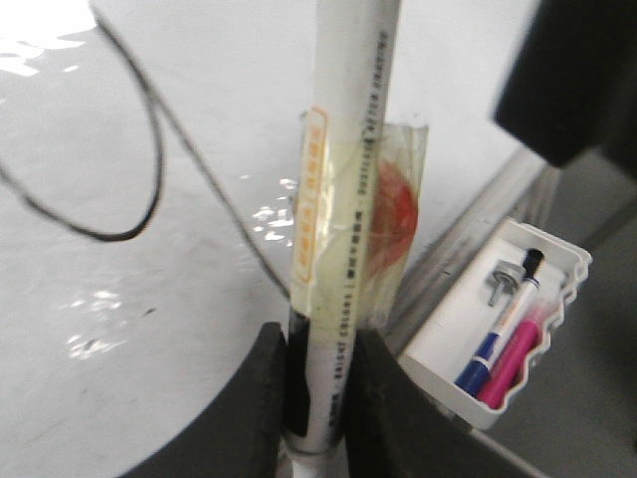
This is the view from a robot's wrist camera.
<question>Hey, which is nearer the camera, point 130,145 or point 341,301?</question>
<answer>point 341,301</answer>
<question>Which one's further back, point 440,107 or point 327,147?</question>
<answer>point 440,107</answer>
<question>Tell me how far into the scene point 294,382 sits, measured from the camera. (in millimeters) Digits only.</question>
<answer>102</answer>
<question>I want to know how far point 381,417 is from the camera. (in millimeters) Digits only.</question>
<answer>76</answer>
